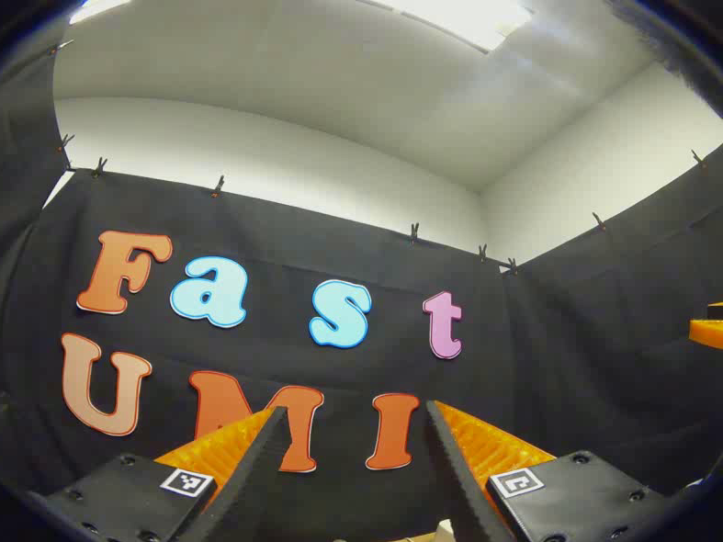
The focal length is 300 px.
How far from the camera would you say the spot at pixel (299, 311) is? 29.1 inches
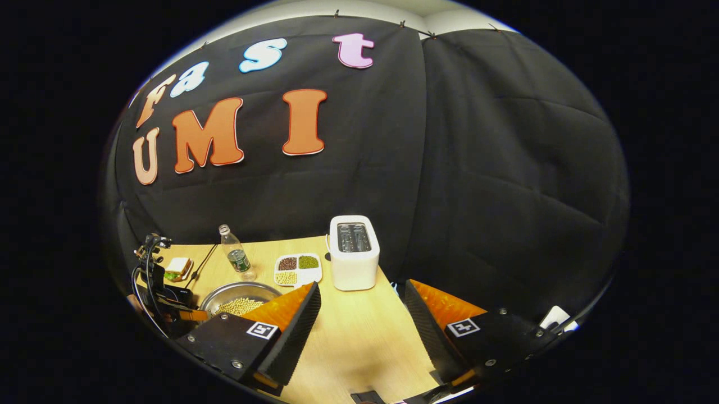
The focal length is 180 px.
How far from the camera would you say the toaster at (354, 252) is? 16.1 inches
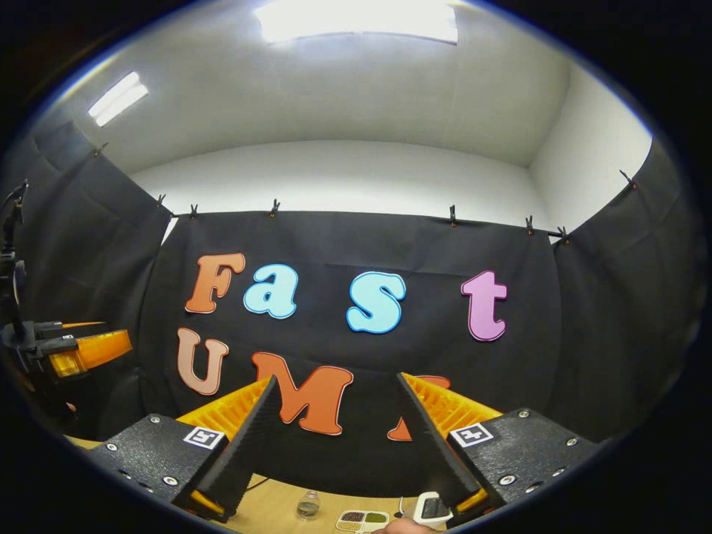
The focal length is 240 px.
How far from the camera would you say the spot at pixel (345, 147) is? 67.0 inches
